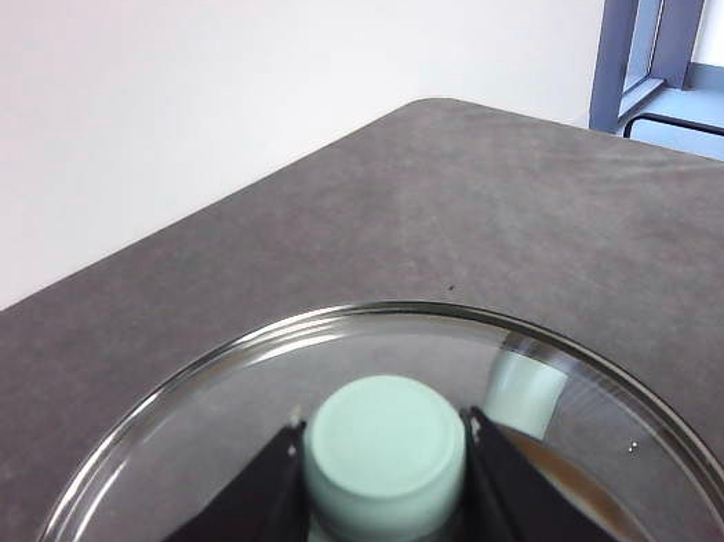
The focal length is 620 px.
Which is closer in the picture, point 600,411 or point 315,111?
point 600,411

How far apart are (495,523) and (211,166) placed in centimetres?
60.2

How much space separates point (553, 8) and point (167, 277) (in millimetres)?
879

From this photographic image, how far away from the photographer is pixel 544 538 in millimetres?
85

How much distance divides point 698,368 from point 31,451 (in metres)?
0.454

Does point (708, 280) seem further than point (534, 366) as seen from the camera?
Yes

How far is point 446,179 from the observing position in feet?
2.253

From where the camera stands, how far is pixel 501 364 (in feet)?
0.572

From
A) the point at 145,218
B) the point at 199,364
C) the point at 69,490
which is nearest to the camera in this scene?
the point at 69,490

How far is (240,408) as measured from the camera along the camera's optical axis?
0.573 feet

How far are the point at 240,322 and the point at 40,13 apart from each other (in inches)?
10.87

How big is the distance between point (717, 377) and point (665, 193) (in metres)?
0.266

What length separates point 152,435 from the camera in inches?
6.65

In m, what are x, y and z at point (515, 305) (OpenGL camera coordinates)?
(0.125, -0.028, -0.507)

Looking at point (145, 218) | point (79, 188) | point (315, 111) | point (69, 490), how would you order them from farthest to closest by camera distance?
1. point (315, 111)
2. point (145, 218)
3. point (79, 188)
4. point (69, 490)

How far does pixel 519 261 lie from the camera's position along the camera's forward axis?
556mm

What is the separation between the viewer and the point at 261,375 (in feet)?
0.592

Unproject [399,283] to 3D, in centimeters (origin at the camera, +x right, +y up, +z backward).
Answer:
(3.2, -1.1, -54.0)

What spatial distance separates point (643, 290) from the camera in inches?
20.12

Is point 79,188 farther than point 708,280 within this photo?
Yes

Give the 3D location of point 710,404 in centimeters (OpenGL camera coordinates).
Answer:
(23.2, -8.9, -40.9)

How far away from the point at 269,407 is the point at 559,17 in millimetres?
1141

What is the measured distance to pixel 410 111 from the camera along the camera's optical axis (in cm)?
85.3
